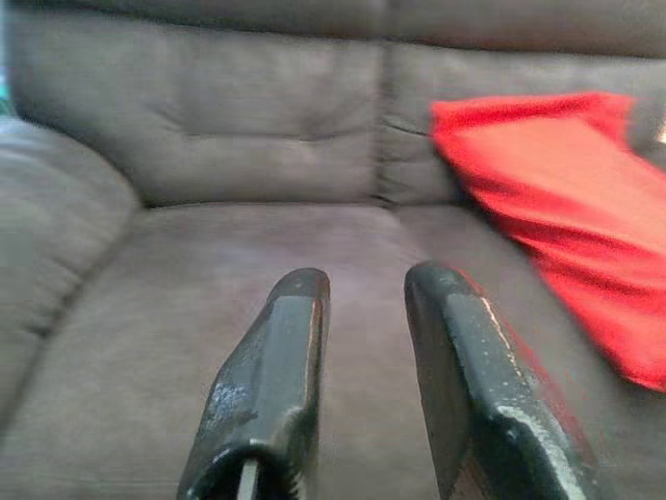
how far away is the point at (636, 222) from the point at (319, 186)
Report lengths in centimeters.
The straight-line distance between the point at (319, 186) and the point at (636, 222) is 50.4 cm.

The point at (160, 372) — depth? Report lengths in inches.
The point at (160, 372) lies at roughly 16.0 in from the camera.

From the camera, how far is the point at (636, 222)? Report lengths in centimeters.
The depth of the point at (636, 222) is 54.6 cm.

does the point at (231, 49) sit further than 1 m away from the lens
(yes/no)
No.

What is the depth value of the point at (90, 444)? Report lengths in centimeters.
The z-distance from the camera to the point at (90, 444) is 36.1 cm.

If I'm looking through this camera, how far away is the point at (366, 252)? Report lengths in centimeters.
The camera sees the point at (366, 252) at a depth of 60.7 cm.

